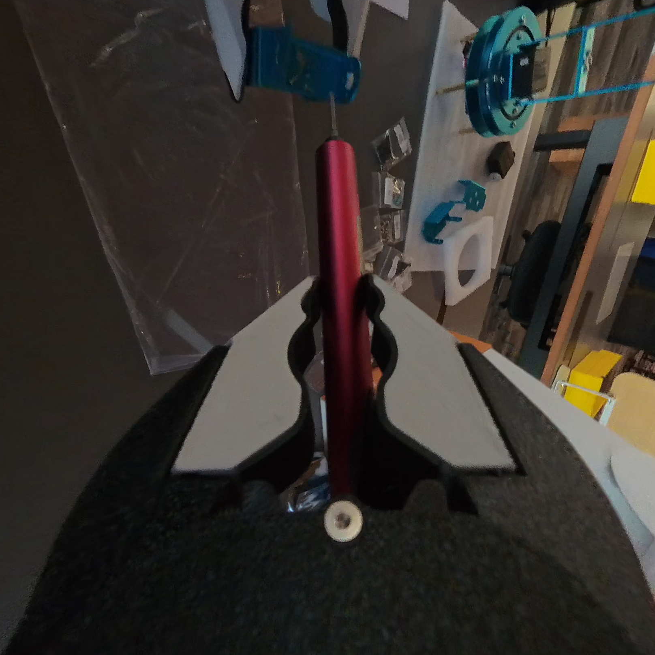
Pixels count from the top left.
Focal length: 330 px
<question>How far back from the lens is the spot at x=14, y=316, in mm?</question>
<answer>234 mm</answer>
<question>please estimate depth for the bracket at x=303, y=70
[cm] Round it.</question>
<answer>18 cm</answer>
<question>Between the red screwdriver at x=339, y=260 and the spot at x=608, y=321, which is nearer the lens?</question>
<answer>the red screwdriver at x=339, y=260</answer>
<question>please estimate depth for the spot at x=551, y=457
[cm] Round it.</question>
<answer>6 cm</answer>
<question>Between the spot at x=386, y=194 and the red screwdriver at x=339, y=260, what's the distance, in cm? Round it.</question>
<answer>28 cm</answer>
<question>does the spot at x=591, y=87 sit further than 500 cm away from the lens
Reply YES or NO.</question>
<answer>NO</answer>
